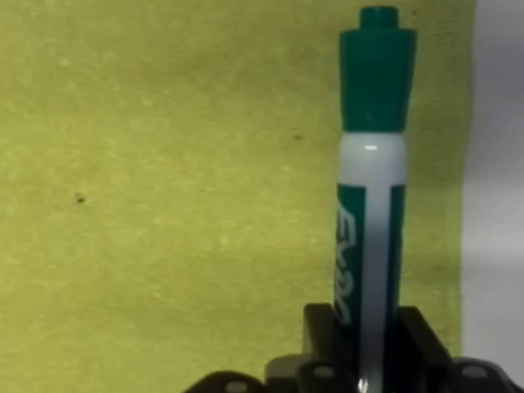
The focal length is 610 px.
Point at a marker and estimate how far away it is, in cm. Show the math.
Location: (378, 46)
Edge pixels: (337, 215), (403, 216)
Span in pixels = √((403 − 337)² + (216 − 215)²) = 66 px
Real span ≈ 1.6 cm
Distance = focal length × real span / span in pixels = 610 × 1.6 / 66 = 14.8 cm
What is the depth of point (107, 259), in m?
0.26
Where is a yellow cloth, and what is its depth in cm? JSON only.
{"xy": [40, 127], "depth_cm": 25.0}
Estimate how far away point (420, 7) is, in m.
0.21
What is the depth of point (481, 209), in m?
0.23
